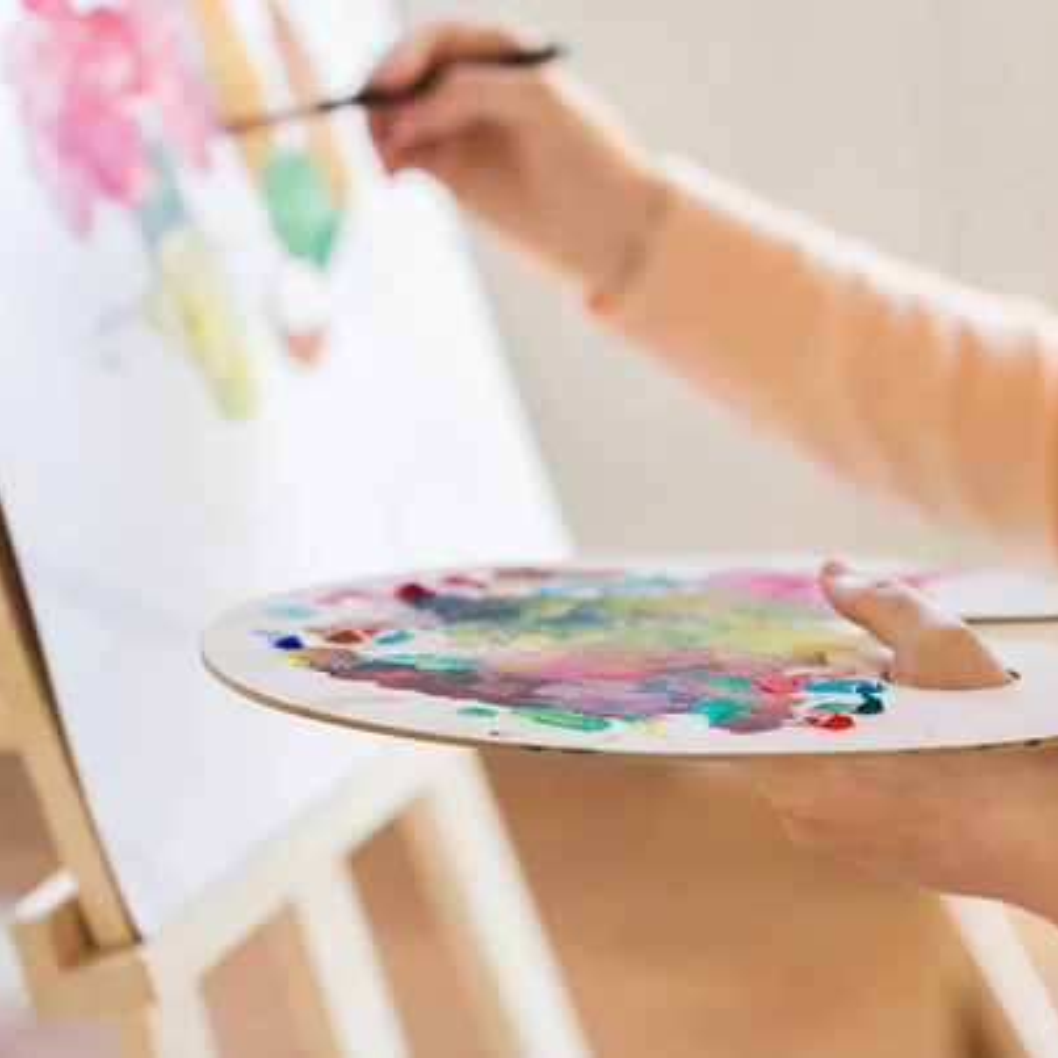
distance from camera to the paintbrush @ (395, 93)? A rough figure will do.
1.24 m

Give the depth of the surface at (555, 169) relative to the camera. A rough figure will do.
1.24 m

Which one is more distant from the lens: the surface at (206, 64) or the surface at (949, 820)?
the surface at (206, 64)

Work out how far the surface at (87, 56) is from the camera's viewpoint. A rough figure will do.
1.09 m

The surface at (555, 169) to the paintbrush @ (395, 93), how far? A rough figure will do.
0.08 m

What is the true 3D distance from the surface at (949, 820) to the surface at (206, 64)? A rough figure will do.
0.50 m

